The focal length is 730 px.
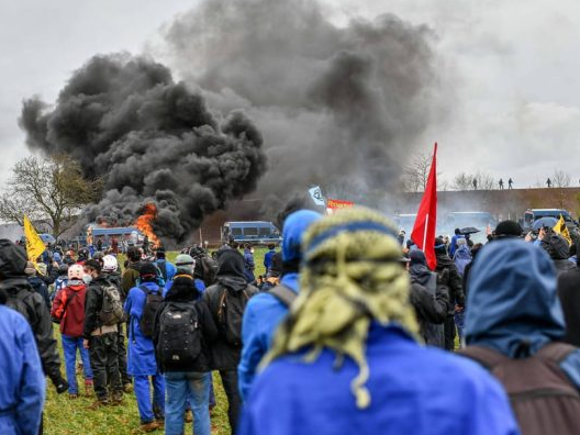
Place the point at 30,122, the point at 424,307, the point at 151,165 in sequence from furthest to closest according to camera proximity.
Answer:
1. the point at 30,122
2. the point at 151,165
3. the point at 424,307

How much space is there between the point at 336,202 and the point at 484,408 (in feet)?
40.3

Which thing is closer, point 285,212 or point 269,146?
point 285,212

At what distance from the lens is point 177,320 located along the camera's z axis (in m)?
6.66

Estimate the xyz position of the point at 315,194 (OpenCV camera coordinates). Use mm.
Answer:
(591, -534, 17371)

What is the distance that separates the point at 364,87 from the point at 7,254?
222 ft

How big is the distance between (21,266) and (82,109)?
58567 millimetres

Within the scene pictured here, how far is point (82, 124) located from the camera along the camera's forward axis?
6250 centimetres

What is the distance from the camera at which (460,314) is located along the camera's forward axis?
37.5ft

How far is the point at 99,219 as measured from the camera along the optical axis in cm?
4939

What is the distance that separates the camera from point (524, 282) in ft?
8.66

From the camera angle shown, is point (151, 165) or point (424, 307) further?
point (151, 165)

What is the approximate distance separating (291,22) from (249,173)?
2539cm

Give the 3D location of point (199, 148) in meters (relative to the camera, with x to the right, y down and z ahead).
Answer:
(-7.19, -5.45, 57.14)

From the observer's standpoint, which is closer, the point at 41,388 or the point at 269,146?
the point at 41,388

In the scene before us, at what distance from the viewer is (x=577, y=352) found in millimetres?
2807

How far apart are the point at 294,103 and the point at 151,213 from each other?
28104 millimetres

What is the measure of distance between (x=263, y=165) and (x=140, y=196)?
11465 mm

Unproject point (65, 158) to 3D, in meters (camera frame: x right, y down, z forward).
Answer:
(-18.67, -4.91, 58.80)

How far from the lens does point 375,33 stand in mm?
77695

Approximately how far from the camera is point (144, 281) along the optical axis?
8893 millimetres

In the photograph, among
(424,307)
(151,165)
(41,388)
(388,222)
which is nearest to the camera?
(388,222)

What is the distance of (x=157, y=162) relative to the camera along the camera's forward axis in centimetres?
5542
